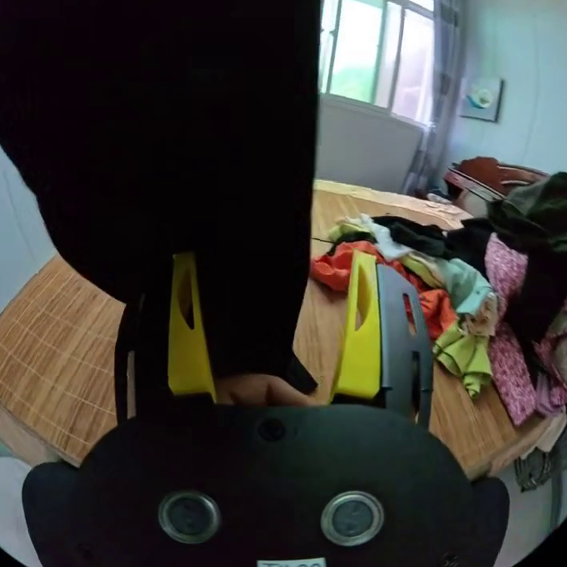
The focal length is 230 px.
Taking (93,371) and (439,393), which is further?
(439,393)

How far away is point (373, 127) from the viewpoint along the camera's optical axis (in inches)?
73.95

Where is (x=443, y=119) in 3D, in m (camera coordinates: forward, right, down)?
(1.729, 1.871, -1.763)

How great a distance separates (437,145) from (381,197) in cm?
147.9

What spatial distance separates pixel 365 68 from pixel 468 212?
69.84 inches

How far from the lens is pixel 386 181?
7.415 ft

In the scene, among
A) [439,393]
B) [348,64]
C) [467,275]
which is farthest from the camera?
[348,64]

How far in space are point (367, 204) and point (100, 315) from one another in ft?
4.685

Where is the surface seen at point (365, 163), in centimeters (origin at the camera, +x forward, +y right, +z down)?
(212.6, 91.6, -127.0)

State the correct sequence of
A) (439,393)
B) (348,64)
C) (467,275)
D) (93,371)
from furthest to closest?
(348,64) → (467,275) → (439,393) → (93,371)

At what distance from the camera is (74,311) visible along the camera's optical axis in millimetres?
398

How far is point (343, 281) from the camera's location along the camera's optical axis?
61.7 cm

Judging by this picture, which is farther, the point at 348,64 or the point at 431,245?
the point at 348,64

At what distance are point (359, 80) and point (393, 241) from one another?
7.231ft

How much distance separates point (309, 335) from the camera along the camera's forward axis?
508mm

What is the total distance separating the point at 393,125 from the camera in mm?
1852

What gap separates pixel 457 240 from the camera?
0.745 metres

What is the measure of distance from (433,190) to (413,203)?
784 mm

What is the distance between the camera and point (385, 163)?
2.126 meters

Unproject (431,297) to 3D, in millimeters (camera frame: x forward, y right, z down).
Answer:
(563, 417, 49)

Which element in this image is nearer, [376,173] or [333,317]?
[333,317]

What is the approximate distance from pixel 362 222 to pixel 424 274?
13.95 inches

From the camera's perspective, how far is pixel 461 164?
1702mm
